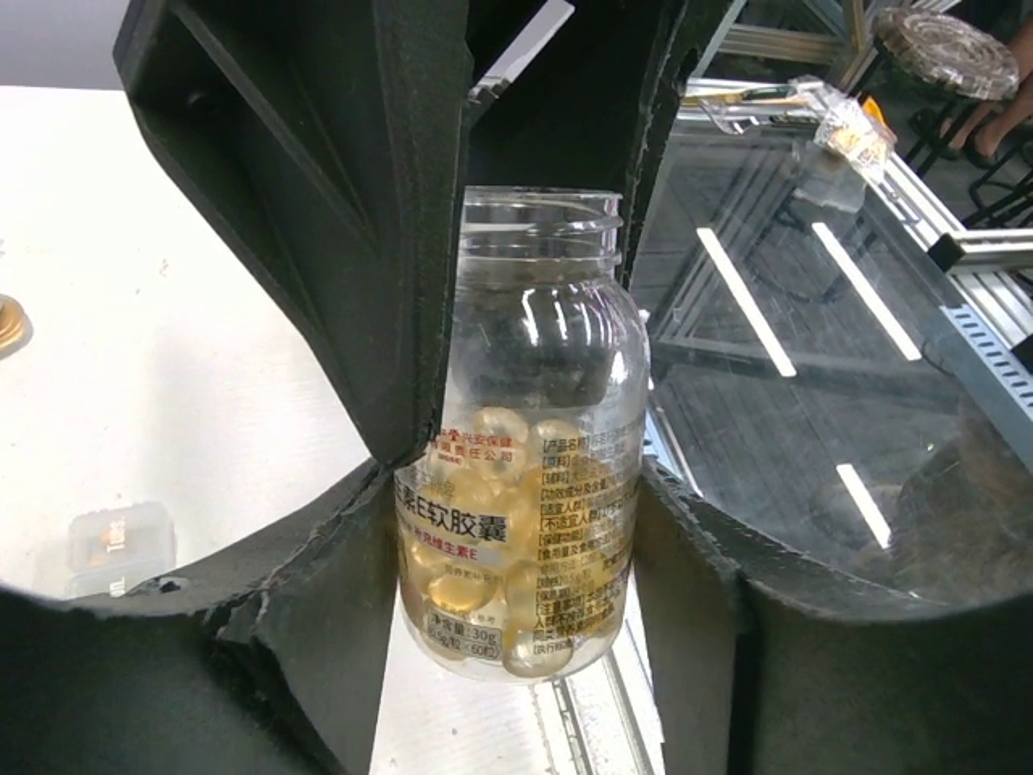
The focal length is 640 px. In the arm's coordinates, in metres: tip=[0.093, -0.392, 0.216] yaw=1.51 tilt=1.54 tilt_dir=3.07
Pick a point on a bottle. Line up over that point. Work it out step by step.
Bottle: at (514, 504)
Going straight down, the gripper lands at: (444, 680)
Error right in the image ≈ -0.006 m, ignoring height (the point only appears right of the landing spot because of the viewpoint)
Error up in the image ≈ -0.025 m, ignoring height (the point only appears above the landing spot because of the viewpoint)
Image right, in the arm's axes = (cos(yaw), sin(yaw)) = (cos(1.51), sin(1.51)) = (0.061, 0.998)
Image up, in the arm's axes = (-sin(yaw), cos(yaw)) = (-0.998, 0.061)
Move = error right × image right + error up × image up = -0.006 × (0.061, 0.998) + (-0.025) × (-0.998, 0.061) = (0.025, -0.008) m
New position = tip + move = (0.093, -0.392) + (0.025, -0.008) = (0.118, -0.400) m
Distance to move = √(0.025² + (-0.008)²) = 0.026 m
Lined up to begin with (within 0.02 m)? 0.026 ≥ 0.02, so no
